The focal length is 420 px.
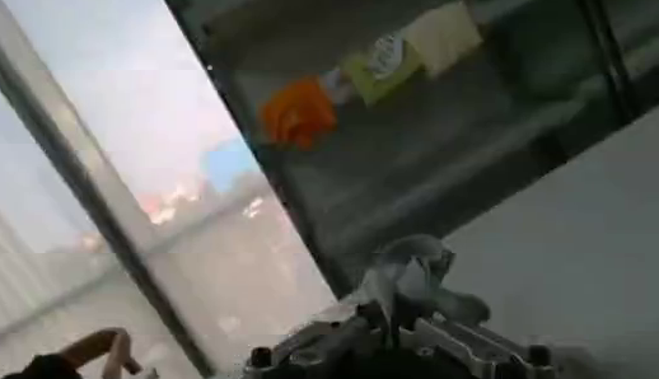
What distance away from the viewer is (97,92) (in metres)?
1.65

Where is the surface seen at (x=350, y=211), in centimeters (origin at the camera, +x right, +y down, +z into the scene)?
(7.1, 7.3, 136.8)

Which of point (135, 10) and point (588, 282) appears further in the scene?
point (135, 10)

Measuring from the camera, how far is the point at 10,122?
5.399ft

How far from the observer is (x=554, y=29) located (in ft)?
3.98

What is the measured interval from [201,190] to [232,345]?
0.68 metres

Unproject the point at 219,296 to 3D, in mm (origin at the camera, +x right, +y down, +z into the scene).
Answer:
(-455, 449, 1769)

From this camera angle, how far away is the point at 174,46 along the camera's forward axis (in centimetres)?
163.9

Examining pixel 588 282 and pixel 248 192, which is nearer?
pixel 588 282

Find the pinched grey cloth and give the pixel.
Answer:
[409, 271]

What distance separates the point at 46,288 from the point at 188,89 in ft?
3.19

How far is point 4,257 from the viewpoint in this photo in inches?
67.02

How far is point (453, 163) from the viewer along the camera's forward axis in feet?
4.15

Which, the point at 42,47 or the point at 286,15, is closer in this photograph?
the point at 286,15

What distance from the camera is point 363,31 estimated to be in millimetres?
1518

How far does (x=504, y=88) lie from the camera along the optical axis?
155.1 centimetres

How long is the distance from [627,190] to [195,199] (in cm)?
152.1

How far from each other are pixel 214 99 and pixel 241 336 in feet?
3.22
